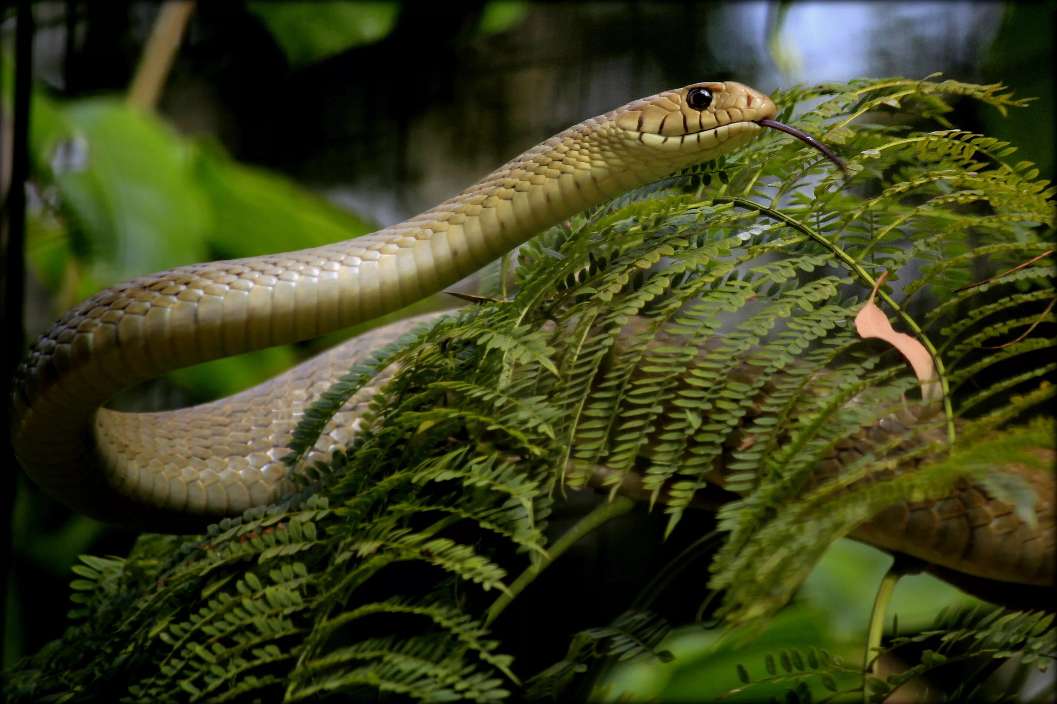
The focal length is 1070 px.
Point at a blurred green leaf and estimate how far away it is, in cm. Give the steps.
Location: (160, 215)
Edge pixels: (33, 157), (363, 234)
Apparent span = √((363 − 33)² + (234 − 157)²) = 339 px
Real span ≈ 11.0 cm
Depth = focal length × real span ÷ apparent span = 1070 × 11.0 ÷ 339 = 34.7 cm
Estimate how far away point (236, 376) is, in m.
0.362
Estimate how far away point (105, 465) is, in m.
0.200
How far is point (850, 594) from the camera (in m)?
0.284
